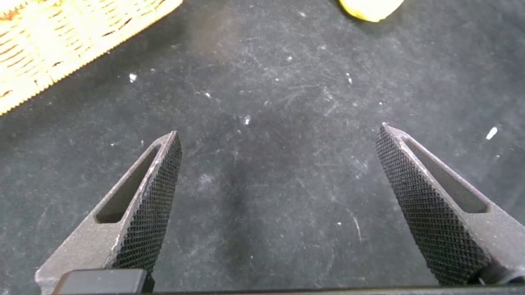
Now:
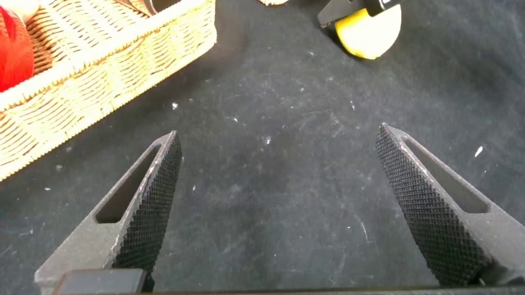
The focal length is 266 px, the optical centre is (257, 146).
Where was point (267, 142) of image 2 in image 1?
[246, 122]
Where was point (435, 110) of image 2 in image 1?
[446, 84]
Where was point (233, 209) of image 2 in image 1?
[202, 203]
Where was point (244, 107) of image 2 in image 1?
[218, 80]
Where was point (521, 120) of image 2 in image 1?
out of view
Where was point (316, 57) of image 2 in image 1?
[307, 19]
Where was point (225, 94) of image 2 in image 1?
[196, 63]
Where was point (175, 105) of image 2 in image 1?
[133, 76]
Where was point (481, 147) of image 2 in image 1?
[494, 127]
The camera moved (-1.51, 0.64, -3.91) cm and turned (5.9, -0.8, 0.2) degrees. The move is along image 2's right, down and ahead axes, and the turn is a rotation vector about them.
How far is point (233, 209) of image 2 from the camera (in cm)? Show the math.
Match in image 1: (202, 203)
Lens distortion: small
Without the rotation = (202, 203) rotated by (-5.9, 0.8, -0.2) degrees = (205, 232)
Shift in x = 205 − 233 = -28 px
Pixels from centre = 205 − 257 = -52 px
Depth = (focal length × move right − pixels from centre × move ahead) / shift = (266 × (-1.51) − (-52) × (-3.91)) / (-28) = (-401.66 − 203.32) / (-28) = -604.98 / (-28) = 21.6 cm
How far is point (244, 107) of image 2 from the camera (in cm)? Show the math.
Match in image 1: (218, 80)
Lens distortion: small
Without the rotation = (218, 80) rotated by (-5.9, 0.8, -0.2) degrees = (222, 109)
Shift in x = 222 − 244 = -22 px
Pixels from centre = 222 − 257 = -35 px
Depth = (focal length × move right − pixels from centre × move ahead) / shift = (266 × (-1.51) − (-35) × (-3.91)) / (-22) = (-401.66 − 136.85) / (-22) = -538.51 / (-22) = 24.5 cm
